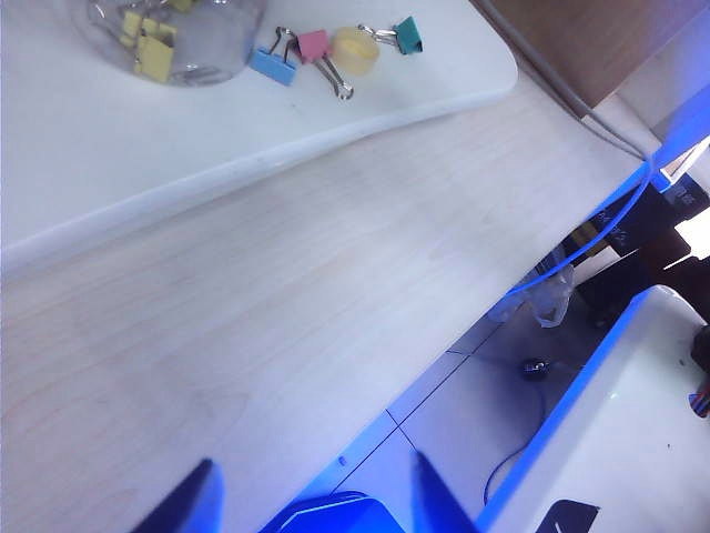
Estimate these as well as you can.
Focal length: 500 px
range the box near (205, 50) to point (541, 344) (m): 1.312
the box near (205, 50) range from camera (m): 0.293
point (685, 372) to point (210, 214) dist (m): 0.392
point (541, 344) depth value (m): 1.415
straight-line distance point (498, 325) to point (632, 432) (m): 1.036
